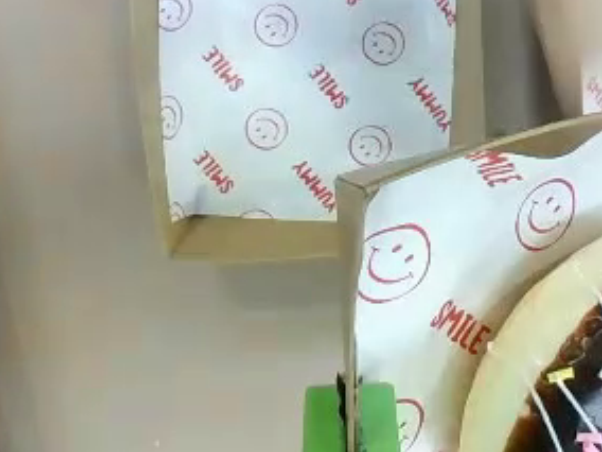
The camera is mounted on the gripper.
Depth comparison between point (41, 287) and point (573, 338): which is farther?
=> point (41, 287)
Which object lies further away from the lens, point (414, 196) or point (312, 344)?
=> point (312, 344)
Can you tell how far point (147, 264) is from the camera, in centimeters?
=> approximately 33.9 cm
Give me the depth of point (458, 88). Use centimeters.
=> approximately 31.7 cm
the depth at point (117, 7), in centimeters?
=> approximately 30.4 cm
Taking depth into account, what's the distance between point (41, 287) and point (312, 344), in centimeters?
=> approximately 12.9 cm
How far would I have to move to get from point (147, 264) to point (117, 7) in a straight line, in centimeters?
=> approximately 11.3 cm
How far are point (458, 88) and point (414, 196) from each other, in centimeters?
=> approximately 19.3 cm
